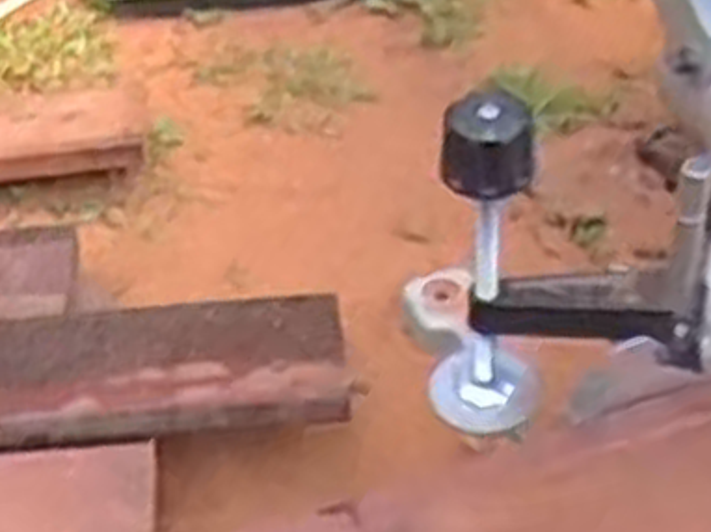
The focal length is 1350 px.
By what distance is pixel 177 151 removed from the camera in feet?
2.831

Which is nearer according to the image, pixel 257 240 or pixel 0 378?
pixel 0 378

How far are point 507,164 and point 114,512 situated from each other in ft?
0.766

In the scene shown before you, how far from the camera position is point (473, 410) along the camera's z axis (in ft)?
2.025

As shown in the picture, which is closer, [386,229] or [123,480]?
[123,480]

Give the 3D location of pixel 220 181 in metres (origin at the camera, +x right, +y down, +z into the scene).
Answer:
(-0.085, -0.053, 0.849)

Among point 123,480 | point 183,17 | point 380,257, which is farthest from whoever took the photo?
point 183,17

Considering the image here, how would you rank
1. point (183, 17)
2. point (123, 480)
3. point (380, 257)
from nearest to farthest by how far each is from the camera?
point (123, 480) < point (380, 257) < point (183, 17)

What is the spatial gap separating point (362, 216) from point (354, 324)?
3.34 inches

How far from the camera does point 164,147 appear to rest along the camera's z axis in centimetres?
86.1

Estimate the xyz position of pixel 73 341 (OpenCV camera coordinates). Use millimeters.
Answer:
(-140, 38, 664)

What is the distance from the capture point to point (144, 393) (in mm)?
627

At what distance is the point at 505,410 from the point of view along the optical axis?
618 millimetres

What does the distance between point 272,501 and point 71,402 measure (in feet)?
0.391

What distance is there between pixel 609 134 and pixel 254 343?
1.057 ft

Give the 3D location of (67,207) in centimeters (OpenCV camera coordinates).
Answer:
(-17.8, -3.6, 82.5)

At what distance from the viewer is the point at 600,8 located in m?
0.968

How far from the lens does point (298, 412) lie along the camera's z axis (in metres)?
0.625

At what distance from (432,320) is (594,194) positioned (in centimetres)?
14.2

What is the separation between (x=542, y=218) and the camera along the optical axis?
0.808 m

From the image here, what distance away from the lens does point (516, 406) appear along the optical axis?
62.0cm

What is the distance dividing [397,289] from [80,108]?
23.6 cm
